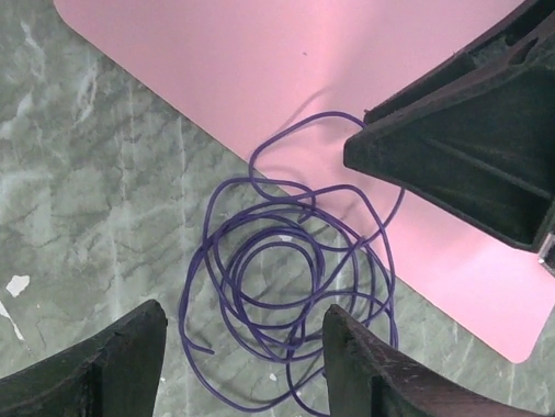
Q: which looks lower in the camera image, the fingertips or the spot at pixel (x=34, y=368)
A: the spot at pixel (x=34, y=368)
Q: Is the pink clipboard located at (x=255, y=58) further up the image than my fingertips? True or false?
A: true
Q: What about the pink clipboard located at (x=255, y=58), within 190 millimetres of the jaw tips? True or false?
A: true
